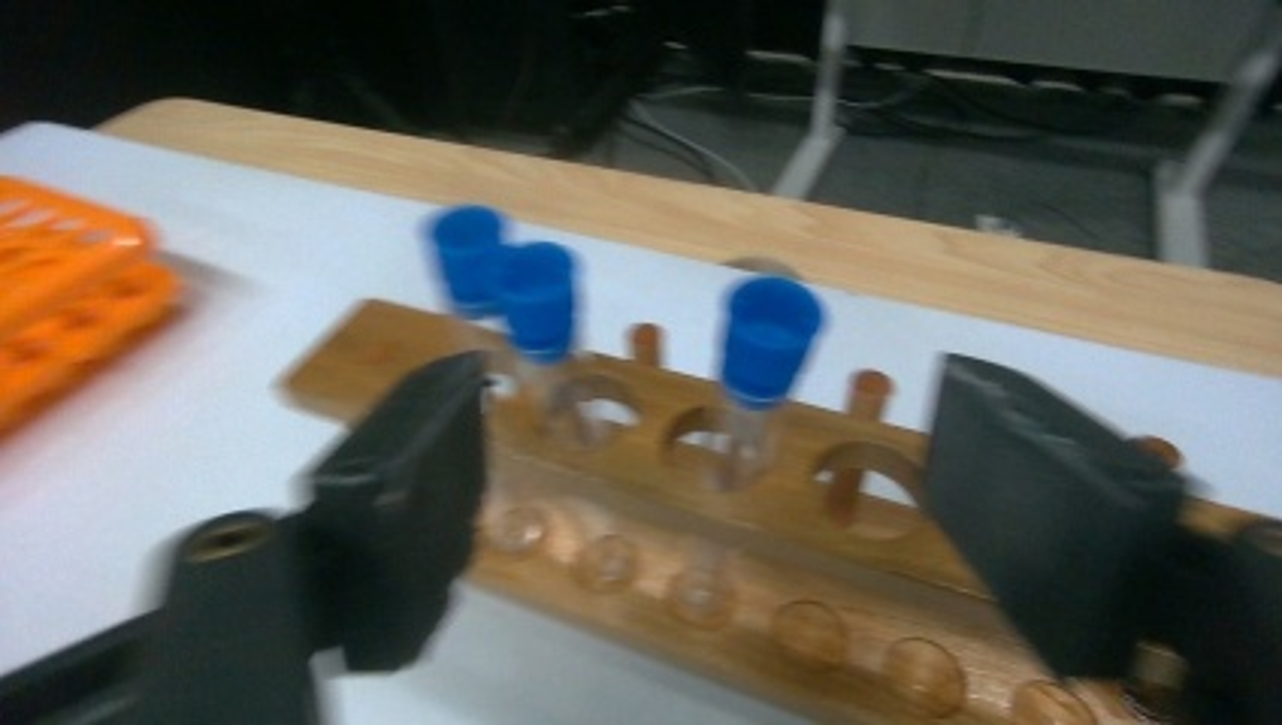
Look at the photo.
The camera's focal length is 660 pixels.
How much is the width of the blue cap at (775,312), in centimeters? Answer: Something like 1.3 centimetres.
